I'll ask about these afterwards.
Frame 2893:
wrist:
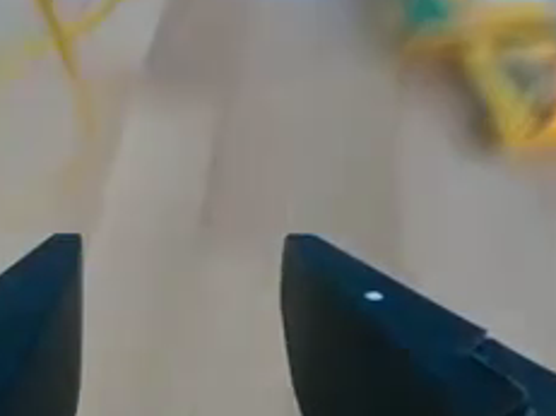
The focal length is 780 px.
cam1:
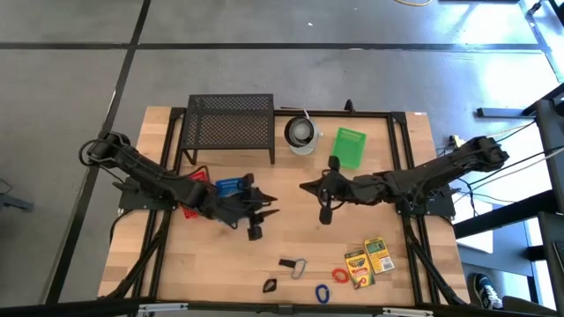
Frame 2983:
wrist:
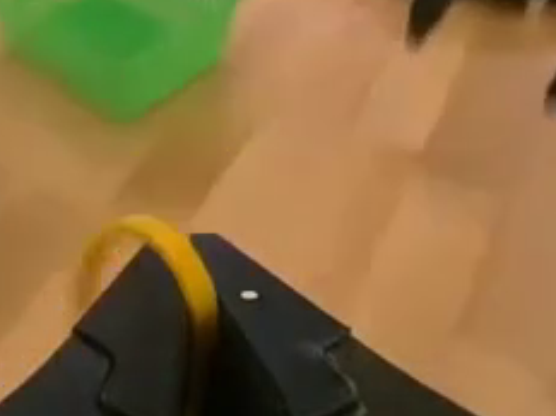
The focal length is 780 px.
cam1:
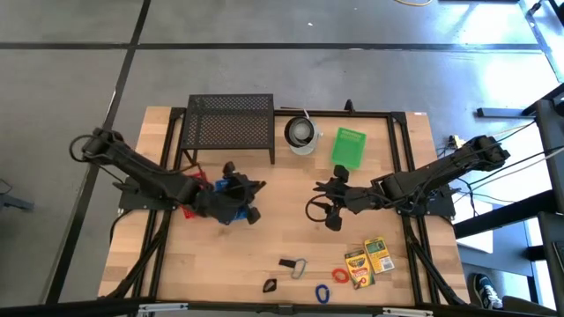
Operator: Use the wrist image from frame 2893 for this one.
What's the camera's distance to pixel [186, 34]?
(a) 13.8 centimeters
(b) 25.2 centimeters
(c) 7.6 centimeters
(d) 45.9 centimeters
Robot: d
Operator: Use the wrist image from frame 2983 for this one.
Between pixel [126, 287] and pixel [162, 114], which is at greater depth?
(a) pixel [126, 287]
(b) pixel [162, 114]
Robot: b
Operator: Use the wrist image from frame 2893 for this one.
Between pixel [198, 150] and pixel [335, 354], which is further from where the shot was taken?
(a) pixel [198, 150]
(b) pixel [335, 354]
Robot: a
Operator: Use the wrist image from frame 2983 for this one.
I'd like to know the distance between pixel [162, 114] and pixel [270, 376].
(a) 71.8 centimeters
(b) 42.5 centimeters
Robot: b
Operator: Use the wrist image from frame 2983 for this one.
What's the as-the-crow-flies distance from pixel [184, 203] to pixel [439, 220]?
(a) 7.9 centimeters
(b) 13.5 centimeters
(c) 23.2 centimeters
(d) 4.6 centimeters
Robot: b
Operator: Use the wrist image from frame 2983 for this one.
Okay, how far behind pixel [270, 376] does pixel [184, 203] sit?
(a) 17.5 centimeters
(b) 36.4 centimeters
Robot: b
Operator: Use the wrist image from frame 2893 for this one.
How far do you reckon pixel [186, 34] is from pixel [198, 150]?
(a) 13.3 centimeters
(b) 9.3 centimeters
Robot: b
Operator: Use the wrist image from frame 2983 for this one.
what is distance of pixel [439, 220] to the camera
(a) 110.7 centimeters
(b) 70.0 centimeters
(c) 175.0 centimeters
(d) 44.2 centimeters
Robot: d
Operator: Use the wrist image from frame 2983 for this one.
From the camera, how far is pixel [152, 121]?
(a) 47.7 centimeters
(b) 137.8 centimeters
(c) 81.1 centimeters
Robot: a
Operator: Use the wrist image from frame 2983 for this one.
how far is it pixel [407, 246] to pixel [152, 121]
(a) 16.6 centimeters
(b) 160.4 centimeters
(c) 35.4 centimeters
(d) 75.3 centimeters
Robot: a
